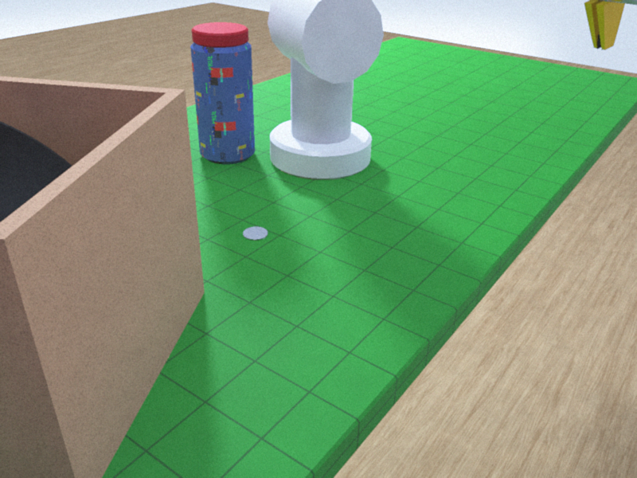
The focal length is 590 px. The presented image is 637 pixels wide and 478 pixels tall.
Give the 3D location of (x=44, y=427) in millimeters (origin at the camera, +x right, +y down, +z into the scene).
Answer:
(-133, 92, 285)

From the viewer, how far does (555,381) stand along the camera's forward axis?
152.9cm

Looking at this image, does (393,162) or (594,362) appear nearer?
(393,162)

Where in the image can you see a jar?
(223, 92)

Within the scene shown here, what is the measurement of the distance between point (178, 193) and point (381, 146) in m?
0.411

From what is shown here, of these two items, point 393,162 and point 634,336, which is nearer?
point 393,162

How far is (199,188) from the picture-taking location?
0.650 meters

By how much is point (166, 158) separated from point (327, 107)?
0.310 metres

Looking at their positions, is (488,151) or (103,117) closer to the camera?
(103,117)

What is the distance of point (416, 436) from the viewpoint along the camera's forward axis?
1363mm

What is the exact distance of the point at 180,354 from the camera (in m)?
0.421

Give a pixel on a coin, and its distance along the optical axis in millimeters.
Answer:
(255,233), 564 millimeters

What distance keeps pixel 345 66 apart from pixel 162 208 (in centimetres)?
31.7

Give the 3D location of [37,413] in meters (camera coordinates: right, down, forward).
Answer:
(-0.135, 0.083, 0.280)

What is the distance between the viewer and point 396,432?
137.2 cm

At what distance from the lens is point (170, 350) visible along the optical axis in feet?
1.383

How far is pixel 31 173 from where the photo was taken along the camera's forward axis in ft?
1.365

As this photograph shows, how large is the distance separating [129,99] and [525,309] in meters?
1.613

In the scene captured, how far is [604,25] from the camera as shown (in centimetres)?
79.0
